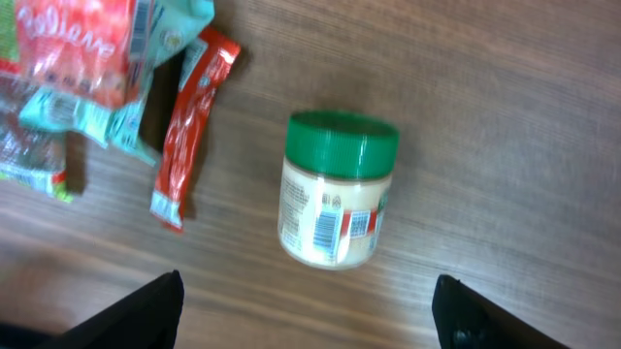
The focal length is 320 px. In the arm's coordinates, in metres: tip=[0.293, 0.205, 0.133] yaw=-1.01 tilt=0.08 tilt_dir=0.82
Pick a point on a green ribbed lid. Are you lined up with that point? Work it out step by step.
Green ribbed lid: at (342, 143)
Where the gripper would land: (310, 187)
Offset right in the image ≈ 0.015 m
Offset up in the image ≈ 0.025 m
Image right, in the arm's axes = (cos(yaw), sin(yaw)) = (cos(-1.01), sin(-1.01)) = (0.532, -0.847)
Image up, in the arm's axes = (-sin(yaw), cos(yaw)) = (0.847, 0.532)
Move = offset right × image right + offset up × image up = 0.015 × (0.532, -0.847) + 0.025 × (0.847, 0.532) = (0.029, 0.001) m
New position = tip + move = (0.293, 0.205) + (0.029, 0.001) = (0.322, 0.206) m
Length of the move = √(0.029² + 0.001²) = 0.029 m
Lined up (within 0.02 m)? 0.029 ≥ 0.02, so no
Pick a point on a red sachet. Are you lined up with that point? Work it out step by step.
Red sachet: at (212, 51)
Where the gripper would land: (310, 187)
Offset right in the image ≈ -0.063 m
Offset up in the image ≈ 0.069 m
Image right, in the arm's axes = (cos(yaw), sin(yaw)) = (cos(-1.01), sin(-1.01)) = (0.532, -0.847)
Image up, in the arm's axes = (-sin(yaw), cos(yaw)) = (0.847, 0.532)
Move = offset right × image right + offset up × image up = -0.063 × (0.532, -0.847) + 0.069 × (0.847, 0.532) = (0.025, 0.090) m
New position = tip + move = (0.293, 0.205) + (0.025, 0.090) = (0.318, 0.295) m
Length of the move = √(0.025² + 0.090²) = 0.093 m
Lined up (within 0.02 m)? 0.093 ≥ 0.02, so no
